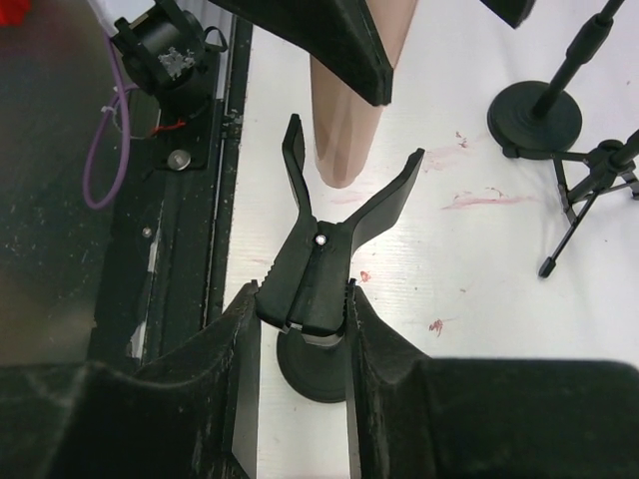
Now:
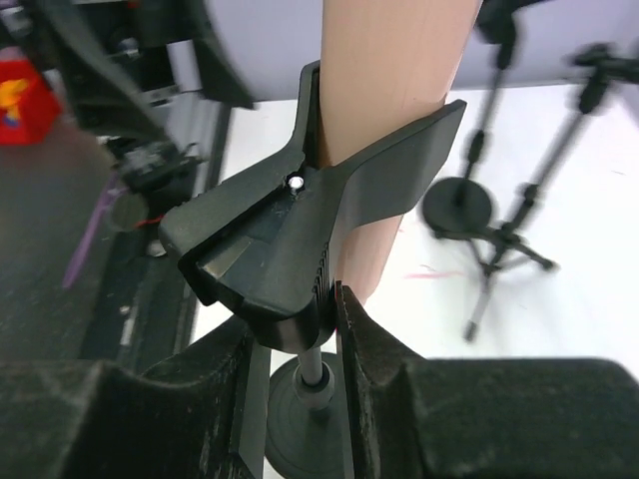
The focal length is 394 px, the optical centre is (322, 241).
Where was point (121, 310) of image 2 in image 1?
[144, 232]
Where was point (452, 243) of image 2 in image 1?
[528, 164]
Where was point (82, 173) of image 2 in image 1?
[78, 65]
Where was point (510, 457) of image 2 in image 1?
on the gripper
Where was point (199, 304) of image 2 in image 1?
[231, 227]
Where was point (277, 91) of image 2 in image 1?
out of view
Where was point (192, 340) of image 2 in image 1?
[226, 268]
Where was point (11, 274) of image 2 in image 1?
[12, 188]
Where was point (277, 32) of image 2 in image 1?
out of view
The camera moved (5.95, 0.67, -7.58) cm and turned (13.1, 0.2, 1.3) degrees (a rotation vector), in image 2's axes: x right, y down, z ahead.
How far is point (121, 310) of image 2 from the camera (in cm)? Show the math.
Match in image 1: (144, 232)
Lens distortion: small
Corrected for the turn = (144, 232) rotated by (-13.1, -0.2, -1.3) degrees = (139, 328)
Parallax in x = 139 - 121 = 18 px
Pixels from centre = 139 - 322 = -183 px
Depth = (focal length × move right - pixels from centre × move ahead) / parallax = (394 × 5.95 - (-183) × (-7.58)) / 18 = (2344.3 - 1387.14) / 18 = 957.16 / 18 = 53.2 cm
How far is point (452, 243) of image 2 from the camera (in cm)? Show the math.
Match in image 1: (528, 164)
Lens distortion: small
Corrected for the turn = (528, 164) rotated by (-13.1, -0.2, -1.3) degrees = (522, 251)
Parallax in x = 522 - 452 = 70 px
Pixels from centre = 522 - 322 = 200 px
Depth = (focal length × move right - pixels from centre × move ahead) / parallax = (394 × 5.95 - 200 × (-7.58)) / 70 = (2344.3 - (-1516)) / 70 = 3860.3 / 70 = 55.1 cm
